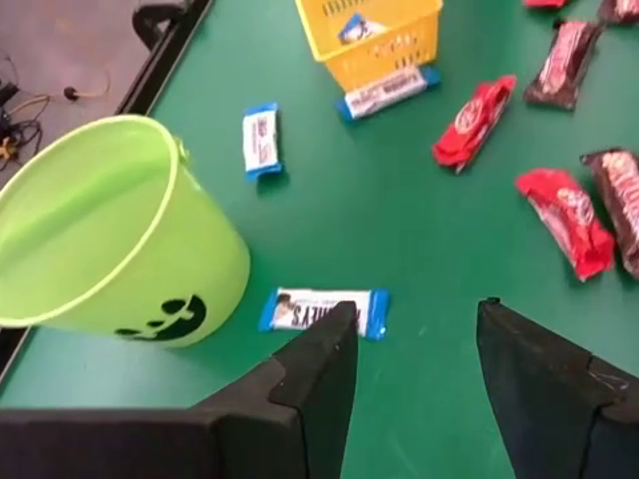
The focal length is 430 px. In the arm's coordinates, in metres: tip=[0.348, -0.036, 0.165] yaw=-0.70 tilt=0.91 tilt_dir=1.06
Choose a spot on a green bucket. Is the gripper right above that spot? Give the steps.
Green bucket: pixel (95, 240)
Where the gripper would land: (466, 422)
Offset right in the picture ≈ -0.267 m
Offset up in the picture ≈ 0.134 m
Picture right, in the arm's axes = (cos(yaw), sin(yaw)) = (cos(-0.70), sin(-0.70)) = (0.765, -0.644)
Picture up, in the arm's axes = (-sin(yaw), cos(yaw)) = (0.644, 0.765)
Move = offset right × picture right + offset up × picture up = -0.267 × (0.765, -0.644) + 0.134 × (0.644, 0.765) = (-0.118, 0.274) m
Goal = tip + move = (0.348, -0.036) + (-0.118, 0.274) = (0.230, 0.238) m
Length of the move = √((-0.118)² + 0.274²) = 0.298 m
Lined up (within 0.02 m)? 0.298 ≥ 0.02, so no
